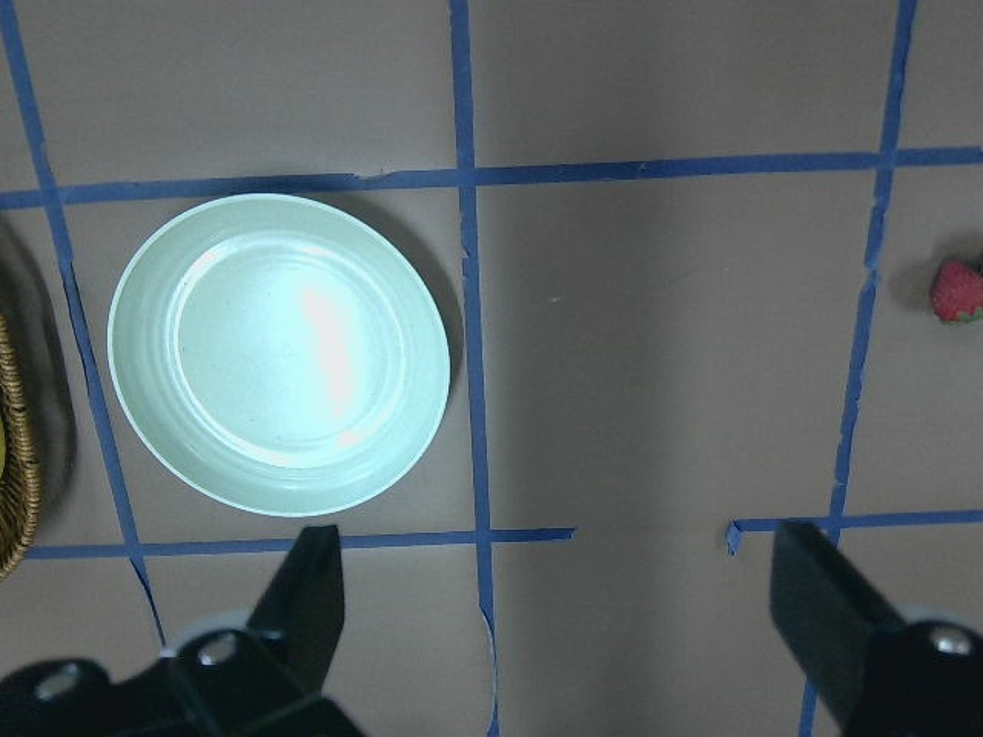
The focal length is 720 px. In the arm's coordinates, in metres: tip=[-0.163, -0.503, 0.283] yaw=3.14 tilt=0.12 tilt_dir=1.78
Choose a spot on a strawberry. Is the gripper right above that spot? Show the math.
Strawberry: pixel (957, 290)
Going straight down, the gripper lands at: (520, 283)
Error right in the picture ~ 0.248 m
Error up in the picture ~ -0.007 m
Picture right, in the arm's axes = (cos(yaw), sin(yaw)) = (cos(3.14), sin(3.14)) = (-1.000, 0.002)
Picture up, in the arm's axes = (-sin(yaw), cos(yaw)) = (-0.002, -1.000)
Move = error right * picture right + error up * picture up = 0.248 * (-1.000, 0.002) + (-0.007) * (-0.002, -1.000) = (-0.248, 0.007) m
Target = tip + move = (-0.163, -0.503) + (-0.248, 0.007) = (-0.411, -0.496) m
Distance to move = sqrt((-0.248)**2 + 0.007**2) = 0.248 m
Lined up (within 0.02 m)? 0.248 >= 0.02, so no
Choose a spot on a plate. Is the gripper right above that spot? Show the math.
Plate: pixel (281, 361)
Going straight down, the gripper lands at: (520, 283)
Error right in the picture ~ -0.146 m
Error up in the picture ~ -0.043 m
Picture right, in the arm's axes = (cos(yaw), sin(yaw)) = (cos(3.14), sin(3.14)) = (-1.000, 0.002)
Picture up, in the arm's axes = (-sin(yaw), cos(yaw)) = (-0.002, -1.000)
Move = error right * picture right + error up * picture up = -0.146 * (-1.000, 0.002) + (-0.043) * (-0.002, -1.000) = (0.146, 0.043) m
Target = tip + move = (-0.163, -0.503) + (0.146, 0.043) = (-0.017, -0.460) m
Distance to move = sqrt(0.146**2 + 0.043**2) = 0.152 m
Lined up (within 0.02 m)? 0.152 >= 0.02, so no
